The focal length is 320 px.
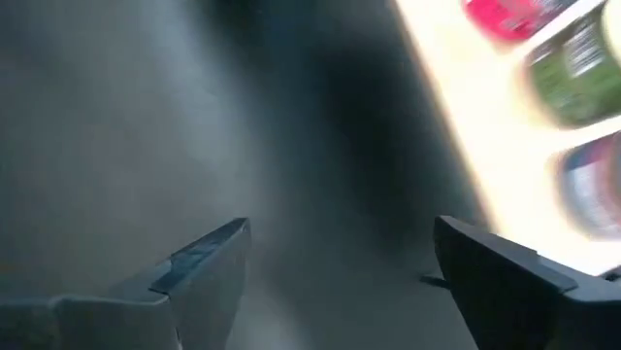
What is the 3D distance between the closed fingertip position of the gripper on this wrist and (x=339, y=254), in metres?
0.25

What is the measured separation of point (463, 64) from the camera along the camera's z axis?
25.0 centimetres

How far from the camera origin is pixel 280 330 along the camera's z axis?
0.33 meters

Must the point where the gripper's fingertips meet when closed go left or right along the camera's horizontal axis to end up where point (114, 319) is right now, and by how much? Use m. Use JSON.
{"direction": "left", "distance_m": 0.039}

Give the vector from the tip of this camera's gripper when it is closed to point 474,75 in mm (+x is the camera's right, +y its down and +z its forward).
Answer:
(117, -98, 140)

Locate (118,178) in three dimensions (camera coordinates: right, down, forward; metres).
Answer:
(-0.206, 0.004, 0.329)

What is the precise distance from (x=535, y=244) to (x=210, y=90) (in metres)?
0.35

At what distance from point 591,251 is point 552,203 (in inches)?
1.75

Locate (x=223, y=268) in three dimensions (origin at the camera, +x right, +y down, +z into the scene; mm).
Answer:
(-24, 24, 81)

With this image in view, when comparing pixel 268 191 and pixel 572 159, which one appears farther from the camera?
pixel 268 191

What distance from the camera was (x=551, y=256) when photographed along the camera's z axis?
0.23 metres

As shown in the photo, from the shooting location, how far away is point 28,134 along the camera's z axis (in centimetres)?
32.4

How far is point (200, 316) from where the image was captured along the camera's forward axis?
7.0cm

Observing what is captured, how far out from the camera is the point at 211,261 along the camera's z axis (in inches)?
2.91

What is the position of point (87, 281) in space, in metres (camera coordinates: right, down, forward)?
(-0.222, 0.104, 0.305)

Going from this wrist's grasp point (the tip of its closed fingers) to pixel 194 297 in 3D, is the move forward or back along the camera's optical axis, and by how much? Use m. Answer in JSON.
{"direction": "back", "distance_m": 0.042}

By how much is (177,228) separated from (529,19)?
0.37 m

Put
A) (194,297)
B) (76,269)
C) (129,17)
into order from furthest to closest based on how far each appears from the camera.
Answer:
(129,17) > (76,269) > (194,297)

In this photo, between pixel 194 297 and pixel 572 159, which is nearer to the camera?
pixel 194 297

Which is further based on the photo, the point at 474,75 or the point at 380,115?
the point at 380,115

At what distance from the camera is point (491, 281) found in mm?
76

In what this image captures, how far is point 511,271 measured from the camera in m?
0.07

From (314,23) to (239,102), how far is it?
149mm

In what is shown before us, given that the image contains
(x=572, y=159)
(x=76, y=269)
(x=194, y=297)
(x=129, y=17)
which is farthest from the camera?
(x=129, y=17)

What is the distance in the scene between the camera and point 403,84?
0.41 meters

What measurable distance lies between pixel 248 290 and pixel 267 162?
13.8cm

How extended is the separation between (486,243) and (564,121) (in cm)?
23.6
